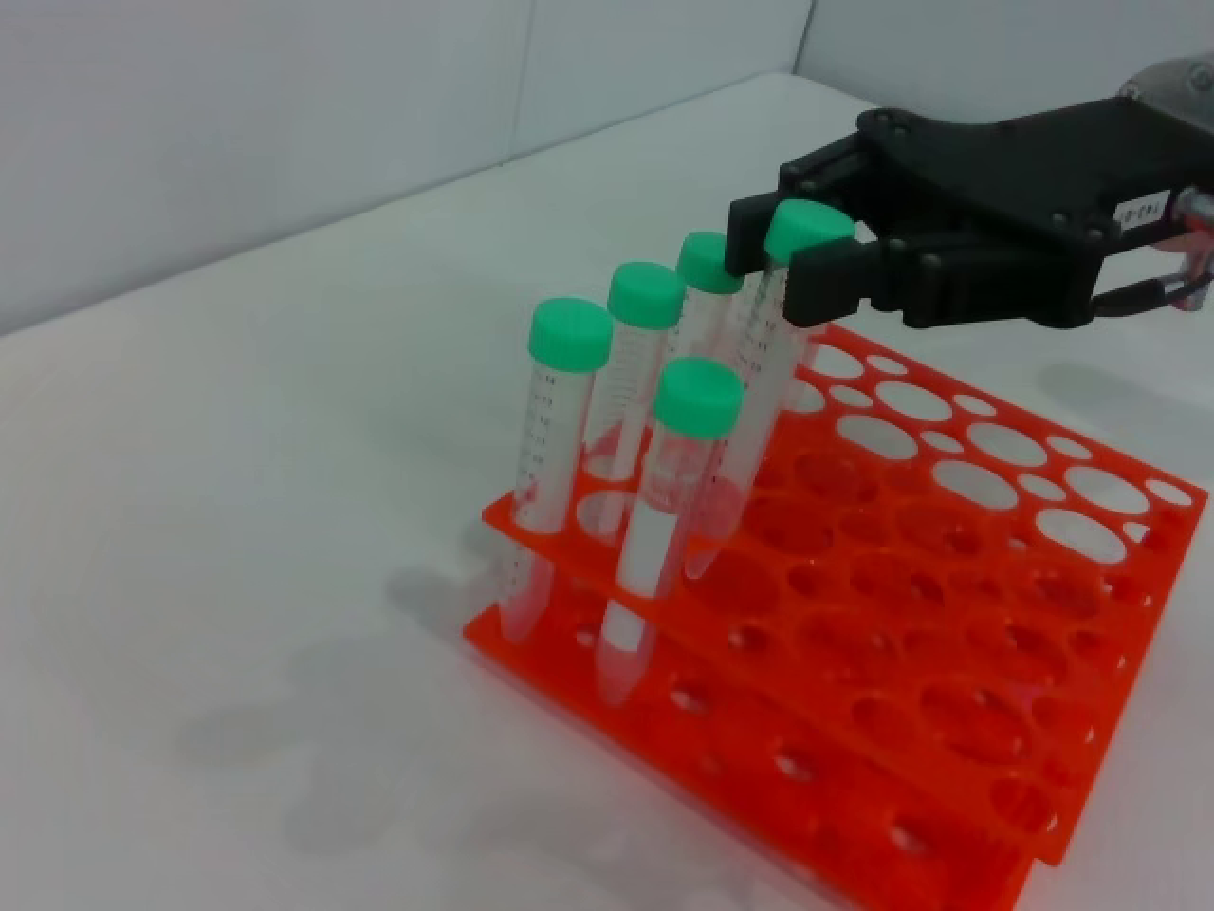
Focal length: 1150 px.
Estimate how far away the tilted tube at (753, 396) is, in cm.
32.5
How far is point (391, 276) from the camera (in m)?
0.54
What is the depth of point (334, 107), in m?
0.54
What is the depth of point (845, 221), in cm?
30.1
